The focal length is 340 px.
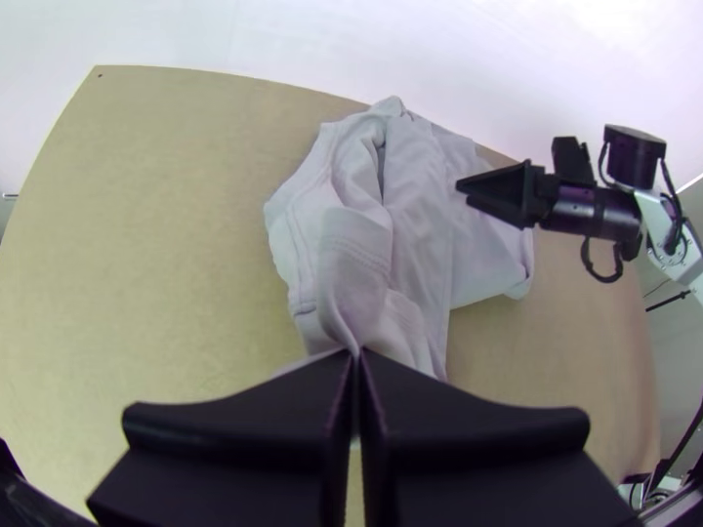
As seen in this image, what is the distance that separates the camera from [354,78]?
0.438 meters

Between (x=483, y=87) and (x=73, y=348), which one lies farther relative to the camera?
(x=483, y=87)

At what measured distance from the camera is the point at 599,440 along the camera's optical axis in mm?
396

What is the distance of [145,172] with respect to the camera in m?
0.298

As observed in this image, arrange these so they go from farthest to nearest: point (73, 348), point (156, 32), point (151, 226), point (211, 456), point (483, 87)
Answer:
point (483, 87) > point (156, 32) > point (151, 226) > point (73, 348) > point (211, 456)

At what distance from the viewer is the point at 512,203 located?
0.298 m

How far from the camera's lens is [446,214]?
0.369 meters

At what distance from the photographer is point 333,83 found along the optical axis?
0.443m

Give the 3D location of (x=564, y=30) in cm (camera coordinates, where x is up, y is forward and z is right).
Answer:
(34.8, 33.3, 31.3)

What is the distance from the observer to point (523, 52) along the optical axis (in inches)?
15.12

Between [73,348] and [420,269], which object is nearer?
[73,348]

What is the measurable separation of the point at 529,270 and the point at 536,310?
6.5 cm

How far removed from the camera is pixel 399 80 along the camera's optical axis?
1.456ft

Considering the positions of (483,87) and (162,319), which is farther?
(483,87)

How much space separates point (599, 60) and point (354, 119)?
17.02 inches

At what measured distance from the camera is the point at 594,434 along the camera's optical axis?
1.296 feet

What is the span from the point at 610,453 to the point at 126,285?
0.754 meters

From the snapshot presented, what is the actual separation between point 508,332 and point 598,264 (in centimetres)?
37.3

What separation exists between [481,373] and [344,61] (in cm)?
44.3

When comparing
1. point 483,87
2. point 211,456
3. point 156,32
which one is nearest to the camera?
point 211,456

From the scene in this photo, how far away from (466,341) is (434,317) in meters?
0.064

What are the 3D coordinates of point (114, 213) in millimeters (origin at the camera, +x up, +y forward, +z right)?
(50, 269, -232)

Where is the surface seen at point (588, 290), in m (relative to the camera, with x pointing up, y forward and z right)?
(-0.049, 0.519, 0.442)
